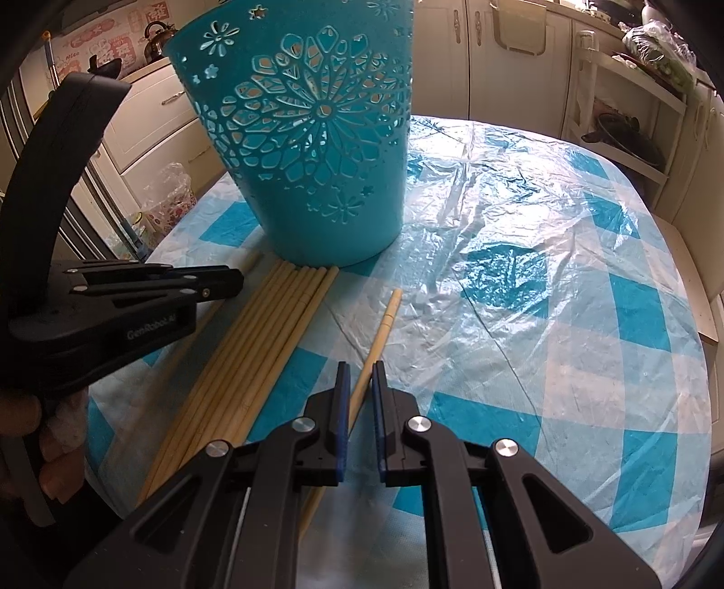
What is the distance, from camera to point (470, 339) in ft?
0.44

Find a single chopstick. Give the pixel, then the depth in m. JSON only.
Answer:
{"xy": [385, 326], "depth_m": 0.144}

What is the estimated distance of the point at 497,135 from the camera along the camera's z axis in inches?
10.68

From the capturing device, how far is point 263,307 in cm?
16.1

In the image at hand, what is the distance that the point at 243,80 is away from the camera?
0.240 feet

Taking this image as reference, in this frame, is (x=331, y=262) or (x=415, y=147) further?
(x=415, y=147)

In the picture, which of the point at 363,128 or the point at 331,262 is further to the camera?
the point at 331,262

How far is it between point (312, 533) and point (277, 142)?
167mm

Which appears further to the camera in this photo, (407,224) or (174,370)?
(407,224)

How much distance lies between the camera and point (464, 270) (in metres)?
0.16

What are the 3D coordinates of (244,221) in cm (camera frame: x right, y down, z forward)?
(-10.3, -7.2, 22.1)

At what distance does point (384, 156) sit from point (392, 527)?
16.8 centimetres

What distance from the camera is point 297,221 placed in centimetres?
14.2

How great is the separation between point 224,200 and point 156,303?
210mm

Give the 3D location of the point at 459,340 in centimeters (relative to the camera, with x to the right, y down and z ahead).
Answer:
(4.9, 1.8, 13.4)

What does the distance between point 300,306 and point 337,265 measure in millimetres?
35

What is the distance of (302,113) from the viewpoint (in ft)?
0.29

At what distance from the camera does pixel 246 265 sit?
0.614 feet
